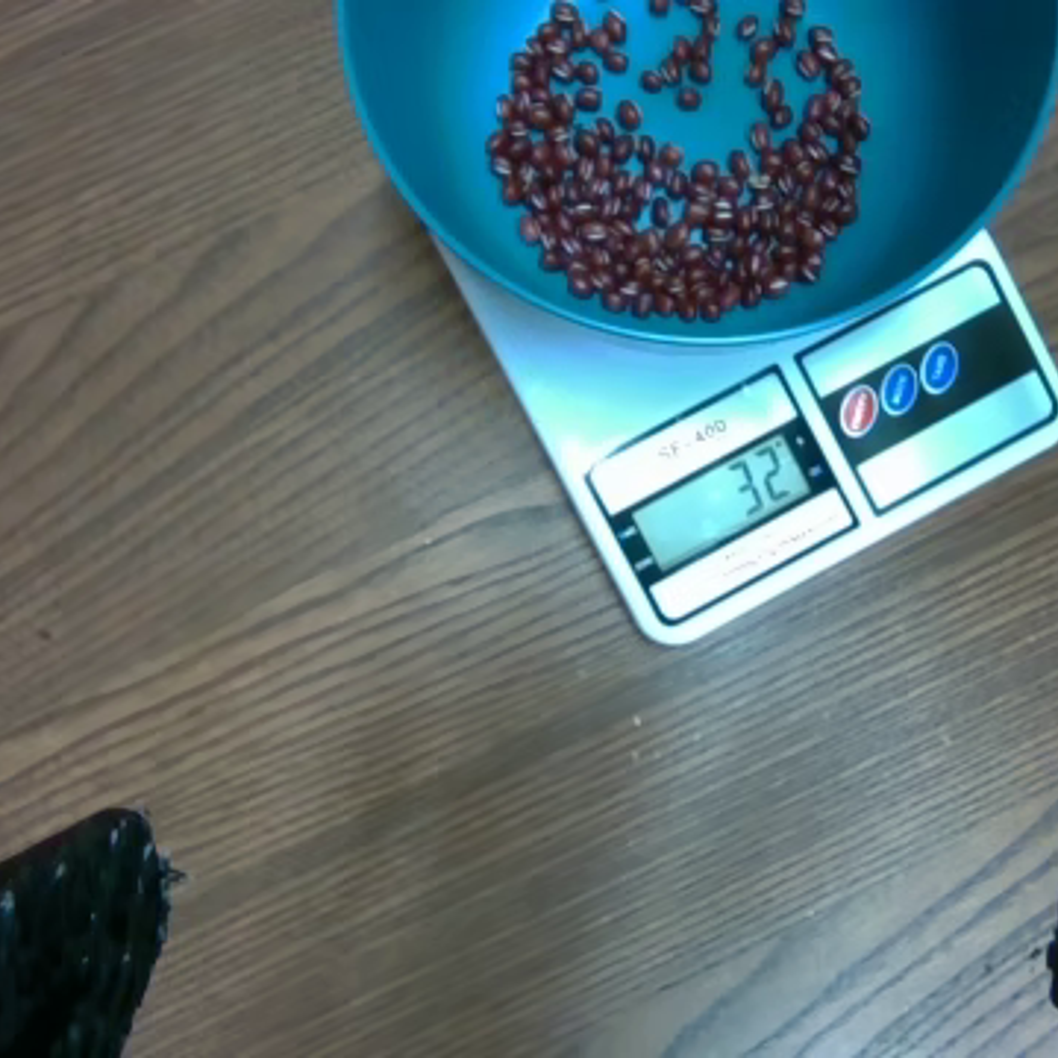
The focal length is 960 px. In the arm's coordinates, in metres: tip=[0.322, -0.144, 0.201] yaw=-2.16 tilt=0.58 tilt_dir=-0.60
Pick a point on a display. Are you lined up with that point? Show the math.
Display: at (753, 483)
Where the gripper would land: (619, 719)
Gap right in the picture ≈ 0.040 m
Gap up in the picture ≈ 0.072 m
Picture right, in the arm's axes = (cos(yaw), sin(yaw)) = (cos(-2.16), sin(-2.16)) = (-0.556, -0.831)
Picture up, in the arm's axes = (-sin(yaw), cos(yaw)) = (0.831, -0.556)
Move = gap right · picture right + gap up · picture up = 0.040 · (-0.556, -0.831) + 0.072 · (0.831, -0.556) = (0.038, -0.073) m
Target = tip + move = (0.322, -0.144) + (0.038, -0.073) = (0.360, -0.217) m
Distance to move = √(0.038² + (-0.073)²) = 0.082 m
Lined up (within 0.02 m)? 0.082 ≥ 0.02, so no
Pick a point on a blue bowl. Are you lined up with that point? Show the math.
Blue bowl: at (956, 57)
Where the gripper would land: (619, 719)
Gap right in the picture ≈ 0.090 m
Gap up in the picture ≈ 0.183 m
Picture right, in the arm's axes = (cos(yaw), sin(yaw)) = (cos(-2.16), sin(-2.16)) = (-0.556, -0.831)
Picture up, in the arm's axes = (-sin(yaw), cos(yaw)) = (0.831, -0.556)
Move = gap right · picture right + gap up · picture up = 0.090 · (-0.556, -0.831) + 0.183 · (0.831, -0.556) = (0.102, -0.177) m
Target = tip + move = (0.322, -0.144) + (0.102, -0.177) = (0.424, -0.321) m
Distance to move = √(0.102² + (-0.177)²) = 0.204 m
Lined up (within 0.02 m)? 0.204 ≥ 0.02, so no
